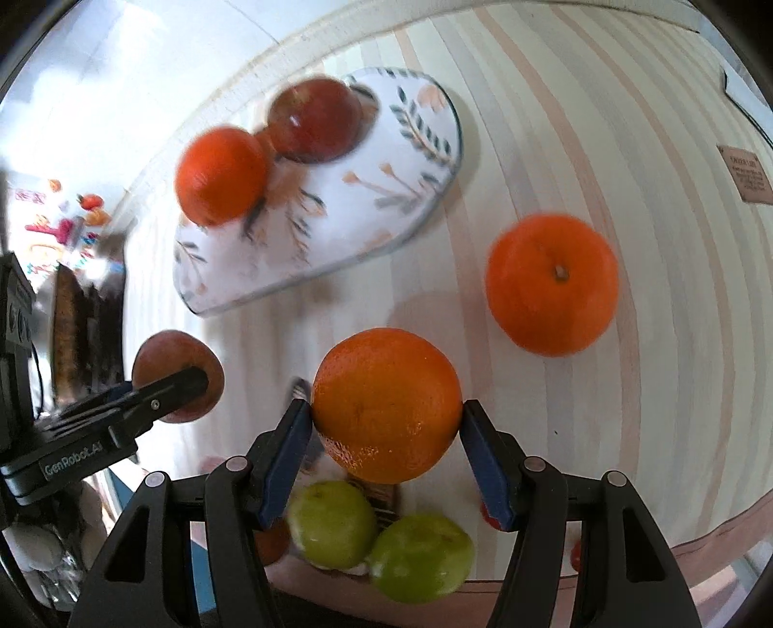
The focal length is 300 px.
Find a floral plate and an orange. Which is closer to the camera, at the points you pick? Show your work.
Floral plate: pixel (326, 217), depth: about 18.7 cm
Orange: pixel (387, 393), depth: about 9.7 cm
Comparison: 9.7 < 18.7
Closer to the camera: orange
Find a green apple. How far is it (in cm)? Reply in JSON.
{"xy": [420, 559], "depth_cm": 11.3}
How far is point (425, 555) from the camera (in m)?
0.11
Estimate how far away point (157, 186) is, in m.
0.35
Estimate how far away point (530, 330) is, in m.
0.11
